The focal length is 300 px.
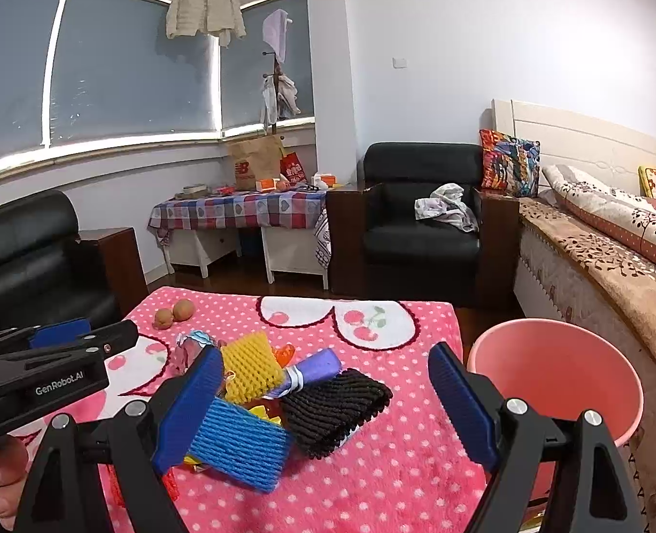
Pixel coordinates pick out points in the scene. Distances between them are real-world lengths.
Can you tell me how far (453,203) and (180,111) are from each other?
6.787 feet

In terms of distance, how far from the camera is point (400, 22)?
1.515 meters

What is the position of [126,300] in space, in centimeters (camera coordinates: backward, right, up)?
(-97.1, -79.0, -13.1)

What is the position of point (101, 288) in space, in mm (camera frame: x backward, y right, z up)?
(-916, -885, -86)

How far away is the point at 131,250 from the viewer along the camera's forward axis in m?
0.981

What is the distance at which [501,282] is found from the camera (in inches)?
47.73

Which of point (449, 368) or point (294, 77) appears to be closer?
point (449, 368)

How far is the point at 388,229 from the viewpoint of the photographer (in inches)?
54.91

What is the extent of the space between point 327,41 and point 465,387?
2.229 m

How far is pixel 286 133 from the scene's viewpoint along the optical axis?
6.841ft

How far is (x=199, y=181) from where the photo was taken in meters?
2.256

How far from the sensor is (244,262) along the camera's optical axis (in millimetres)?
2119

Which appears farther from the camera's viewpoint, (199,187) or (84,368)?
(199,187)

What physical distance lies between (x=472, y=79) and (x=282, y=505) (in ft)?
7.180

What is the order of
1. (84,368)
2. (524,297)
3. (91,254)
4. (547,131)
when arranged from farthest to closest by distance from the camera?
(547,131), (524,297), (91,254), (84,368)

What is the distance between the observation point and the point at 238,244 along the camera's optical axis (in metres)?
2.237

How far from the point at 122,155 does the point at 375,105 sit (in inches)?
68.07

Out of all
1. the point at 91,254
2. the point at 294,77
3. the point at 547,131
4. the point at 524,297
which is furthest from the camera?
the point at 294,77

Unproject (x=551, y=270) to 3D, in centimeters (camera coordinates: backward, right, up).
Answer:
(-80.2, 75.7, -1.3)

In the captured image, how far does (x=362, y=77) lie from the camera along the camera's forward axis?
1765 mm

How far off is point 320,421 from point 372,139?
198.7 cm

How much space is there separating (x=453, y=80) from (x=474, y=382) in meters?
2.104

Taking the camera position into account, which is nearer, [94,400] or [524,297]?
[94,400]
